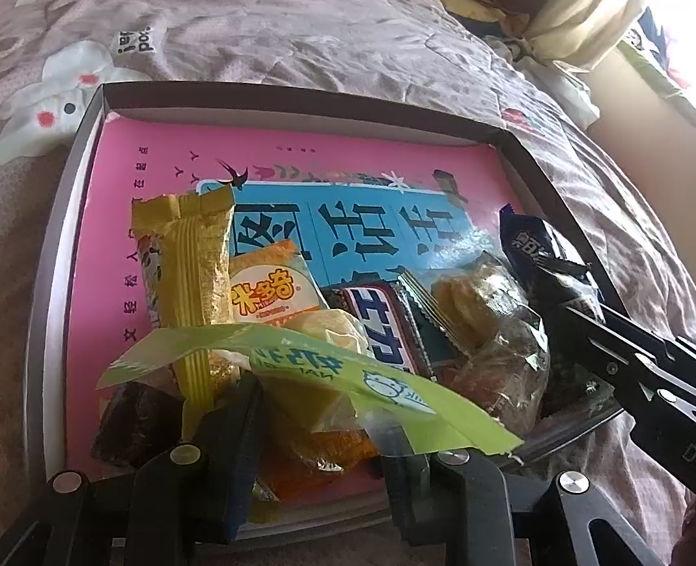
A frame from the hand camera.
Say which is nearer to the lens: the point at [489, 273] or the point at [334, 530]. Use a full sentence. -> In this photo, of the point at [489, 273] and the point at [334, 530], the one closer to the camera is the point at [334, 530].
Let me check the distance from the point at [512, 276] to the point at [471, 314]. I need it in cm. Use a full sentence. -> The point at [512, 276] and the point at [471, 314] are 4.7cm apart.
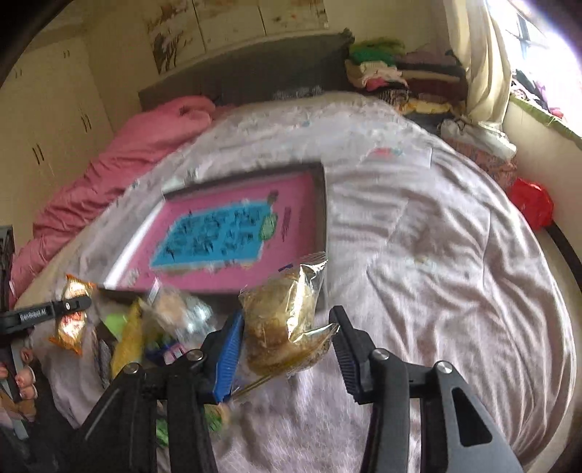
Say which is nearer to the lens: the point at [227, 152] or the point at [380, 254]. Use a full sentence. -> In this photo, of the point at [227, 152] and the point at [380, 254], the one closer to the camera is the point at [380, 254].
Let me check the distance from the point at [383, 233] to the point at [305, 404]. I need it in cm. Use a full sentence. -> The point at [383, 233] and the point at [305, 404] are 18.8cm apart.
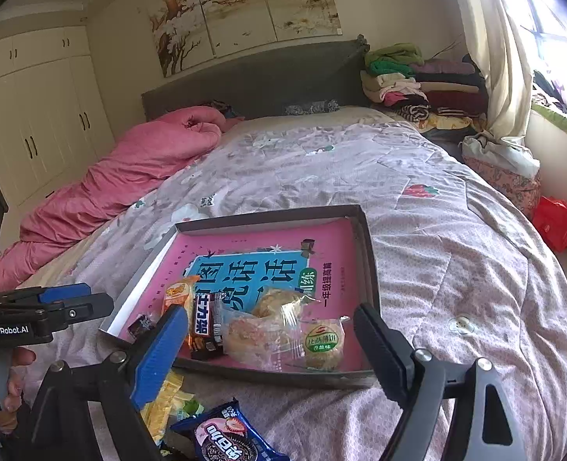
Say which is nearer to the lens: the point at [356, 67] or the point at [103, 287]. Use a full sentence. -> In this photo, of the point at [356, 67] and the point at [103, 287], the one closer to the camera is the point at [103, 287].
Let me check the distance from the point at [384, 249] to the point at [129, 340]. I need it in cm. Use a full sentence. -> The point at [384, 249] and the point at [129, 340] are 33.2cm apart.
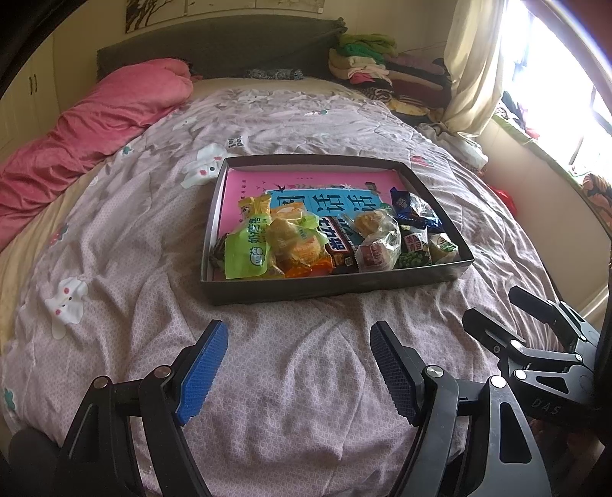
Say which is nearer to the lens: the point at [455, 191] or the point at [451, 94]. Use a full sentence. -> In this photo, of the point at [455, 191] and the point at [451, 94], the one closer to the camera is the point at [455, 191].
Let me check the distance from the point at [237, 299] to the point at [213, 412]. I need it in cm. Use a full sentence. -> The point at [237, 299] and the point at [213, 412] are 10.2cm apart.
